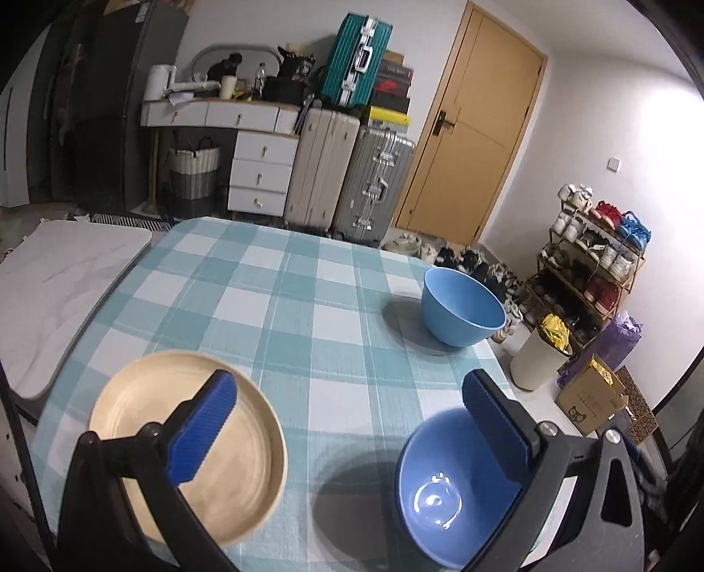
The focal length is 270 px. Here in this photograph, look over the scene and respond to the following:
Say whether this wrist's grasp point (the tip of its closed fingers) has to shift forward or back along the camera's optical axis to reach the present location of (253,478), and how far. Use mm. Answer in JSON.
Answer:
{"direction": "forward", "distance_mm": 60}

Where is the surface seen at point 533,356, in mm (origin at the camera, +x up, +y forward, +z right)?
(-290, 994, 828)

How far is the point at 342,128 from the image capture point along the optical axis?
4.097 feet

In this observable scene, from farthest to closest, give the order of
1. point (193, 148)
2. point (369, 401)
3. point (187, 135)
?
1. point (187, 135)
2. point (193, 148)
3. point (369, 401)

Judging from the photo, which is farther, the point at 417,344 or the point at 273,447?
the point at 417,344

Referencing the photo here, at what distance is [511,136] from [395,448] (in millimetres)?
2587

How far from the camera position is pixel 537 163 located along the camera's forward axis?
68.71 inches

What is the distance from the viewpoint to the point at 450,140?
1.808 m

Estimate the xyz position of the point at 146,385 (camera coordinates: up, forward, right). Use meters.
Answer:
(-0.097, 0.209, -0.212)

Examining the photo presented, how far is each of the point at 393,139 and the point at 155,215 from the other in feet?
5.024

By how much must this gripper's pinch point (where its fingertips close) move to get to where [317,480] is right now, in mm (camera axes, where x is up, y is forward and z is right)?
(-155, 92, -33)

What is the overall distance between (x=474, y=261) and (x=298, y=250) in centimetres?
166.1

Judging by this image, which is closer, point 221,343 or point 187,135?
point 221,343

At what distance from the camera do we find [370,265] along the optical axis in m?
0.606

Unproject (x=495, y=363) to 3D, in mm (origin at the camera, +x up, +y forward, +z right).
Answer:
(-136, 448, 277)

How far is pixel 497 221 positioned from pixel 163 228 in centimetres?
272.1

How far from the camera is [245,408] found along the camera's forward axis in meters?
0.237

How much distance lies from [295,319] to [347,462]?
0.224 m

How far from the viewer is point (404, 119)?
1.361 metres

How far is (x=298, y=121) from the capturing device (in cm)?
124.8

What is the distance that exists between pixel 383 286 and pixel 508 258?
2.056 m

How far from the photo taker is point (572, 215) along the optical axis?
3.978 ft

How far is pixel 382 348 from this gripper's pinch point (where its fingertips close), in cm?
28.6

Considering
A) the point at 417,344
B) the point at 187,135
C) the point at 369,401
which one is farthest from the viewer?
the point at 187,135

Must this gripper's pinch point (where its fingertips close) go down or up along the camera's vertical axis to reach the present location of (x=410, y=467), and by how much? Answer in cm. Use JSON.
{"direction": "down", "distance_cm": 12.8}

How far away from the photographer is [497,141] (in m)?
1.825

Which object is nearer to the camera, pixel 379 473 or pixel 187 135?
pixel 379 473
